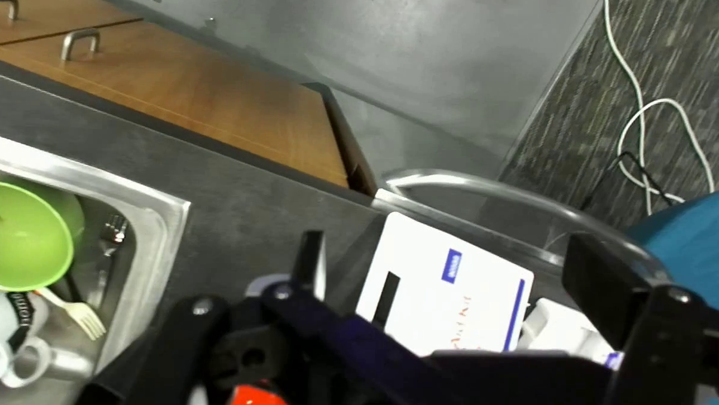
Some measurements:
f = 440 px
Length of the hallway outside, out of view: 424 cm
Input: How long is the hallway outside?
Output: The hallway outside is 424 cm long.
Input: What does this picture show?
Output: It shows a kitchen counter seen from above, with a sink of dishes on the left, a white box near the middle and parts of a black gripper in the foreground.
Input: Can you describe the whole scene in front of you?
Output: You are looking down at a dark grey counter with a metal sink on the left holding a green bowl, a fork and other items. A white box with blue markings and red lettering sits near a curved metal bar, with black gripper parts along the bottom. Wooden cabinet fronts, a grey floor and a patterned dark floor covering with a white cable are visible beyond the counter.
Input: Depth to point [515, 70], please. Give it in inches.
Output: 52.9
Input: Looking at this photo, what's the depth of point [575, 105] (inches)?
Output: 56.6
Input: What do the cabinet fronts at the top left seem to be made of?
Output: Light brown wood or wood veneer
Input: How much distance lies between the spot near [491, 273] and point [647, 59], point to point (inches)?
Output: 51.9
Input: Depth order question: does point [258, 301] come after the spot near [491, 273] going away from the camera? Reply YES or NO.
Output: NO
